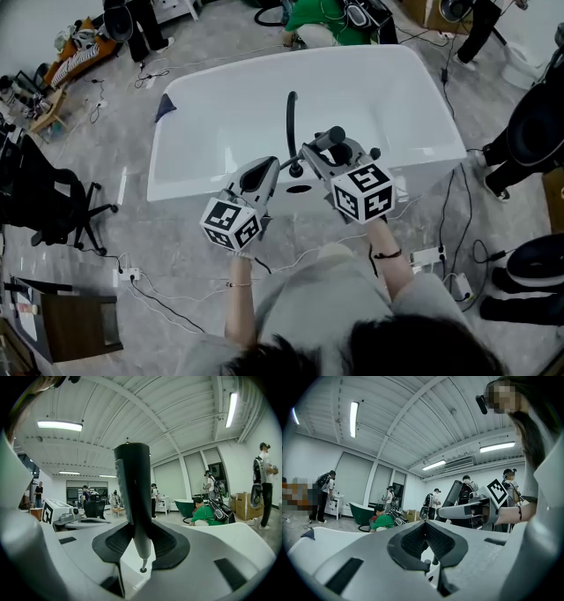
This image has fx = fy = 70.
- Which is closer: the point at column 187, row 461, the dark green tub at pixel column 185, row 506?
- The dark green tub at pixel column 185, row 506
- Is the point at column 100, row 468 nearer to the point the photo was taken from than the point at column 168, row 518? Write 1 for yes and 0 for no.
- 0
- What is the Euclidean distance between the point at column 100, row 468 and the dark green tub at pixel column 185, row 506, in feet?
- Approximately 16.0 ft
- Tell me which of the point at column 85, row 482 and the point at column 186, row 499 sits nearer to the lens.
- The point at column 186, row 499
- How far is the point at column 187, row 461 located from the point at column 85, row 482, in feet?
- Approximately 22.4 ft
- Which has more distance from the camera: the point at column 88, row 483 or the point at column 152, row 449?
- The point at column 88, row 483
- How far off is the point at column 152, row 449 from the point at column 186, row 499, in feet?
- Approximately 9.0 ft
